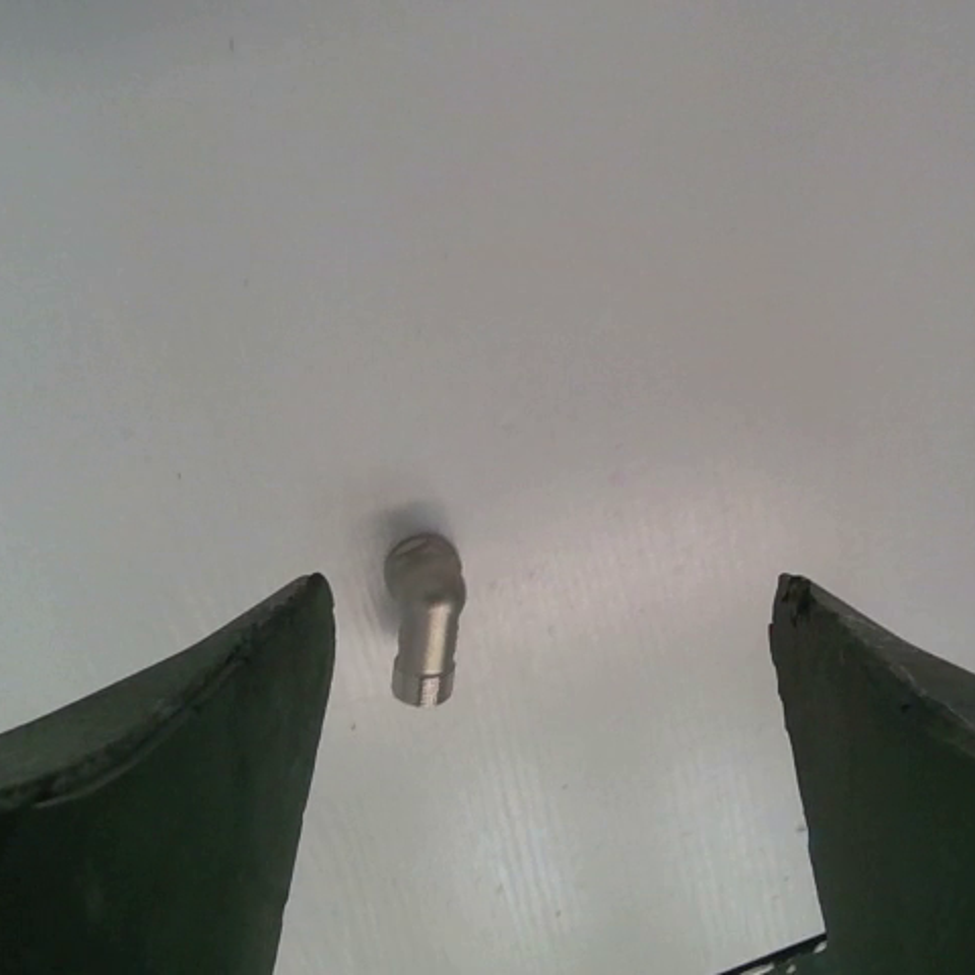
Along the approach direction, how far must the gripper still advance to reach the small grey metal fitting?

79 mm

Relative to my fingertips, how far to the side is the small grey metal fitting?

left 43 mm

